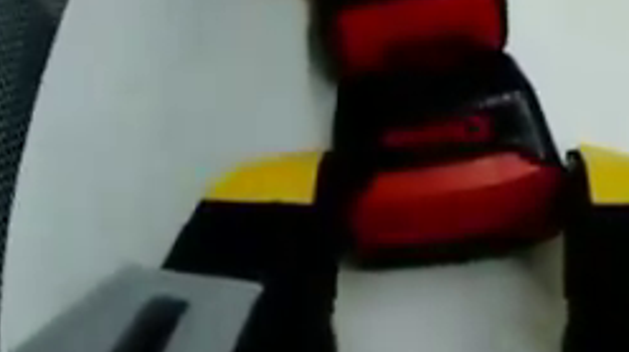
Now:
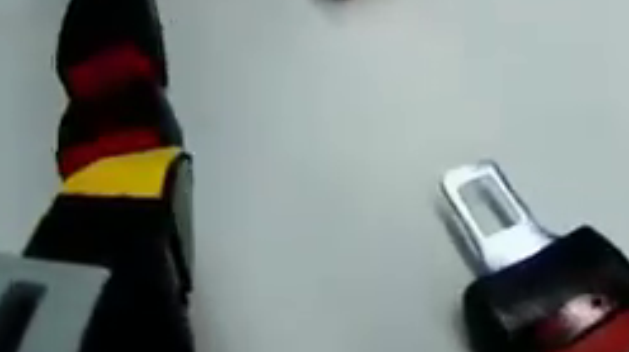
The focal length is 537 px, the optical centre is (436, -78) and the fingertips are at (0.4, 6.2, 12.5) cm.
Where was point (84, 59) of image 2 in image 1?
out of view
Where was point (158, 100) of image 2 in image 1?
[514, 67]
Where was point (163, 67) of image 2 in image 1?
[505, 19]
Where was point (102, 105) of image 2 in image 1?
[427, 67]
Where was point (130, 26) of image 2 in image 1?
out of view
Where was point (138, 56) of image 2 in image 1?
[483, 7]
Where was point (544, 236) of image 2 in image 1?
out of view
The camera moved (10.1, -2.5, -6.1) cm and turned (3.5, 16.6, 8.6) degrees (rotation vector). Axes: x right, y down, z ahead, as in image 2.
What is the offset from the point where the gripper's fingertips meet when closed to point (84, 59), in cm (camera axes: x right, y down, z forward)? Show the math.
In image 1: out of view, so can't triangulate
Estimated depth ~ 18.4 cm
Right of the camera ~ -14.7 cm
Down from the camera ~ 5.7 cm
From the fingertips = (right, down, depth) - fingertips = (-14.7, 5.7, 18.4) - (0.4, 6.2, 12.5) = (-15.1, -0.5, 5.9) cm
If I closed now, would that point be between the fingertips? no
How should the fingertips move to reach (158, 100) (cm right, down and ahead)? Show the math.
In image 1: (514, 67)
Lens distortion: too large to triangulate
Estimated depth ~ 18.2 cm
Right of the camera ~ -10.9 cm
Down from the camera ~ 7.0 cm
From the fingertips = (right, down, depth) - fingertips = (-10.9, 7.0, 18.2) - (0.4, 6.2, 12.5) = (-11.3, 0.8, 5.7) cm
If I closed now, would that point be between the fingertips? no
